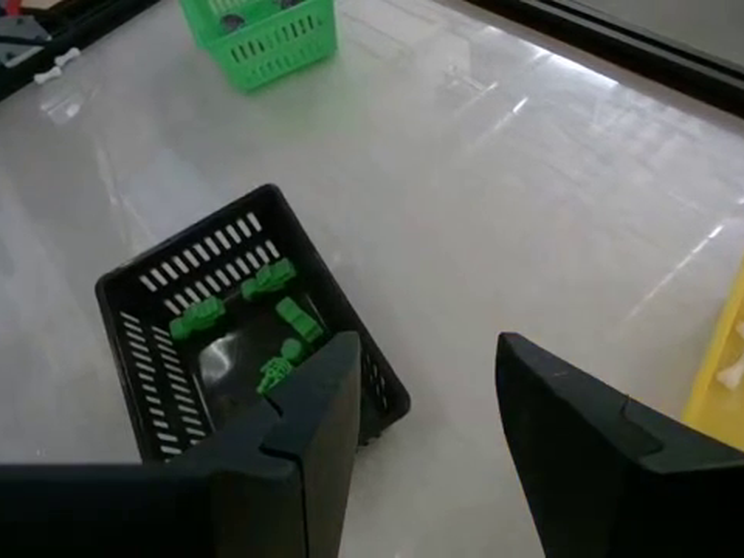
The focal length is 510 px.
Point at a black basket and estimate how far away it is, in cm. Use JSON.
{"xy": [197, 265], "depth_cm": 29.0}
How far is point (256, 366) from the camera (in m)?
0.284
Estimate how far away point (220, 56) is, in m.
0.379
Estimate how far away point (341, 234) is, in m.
0.327
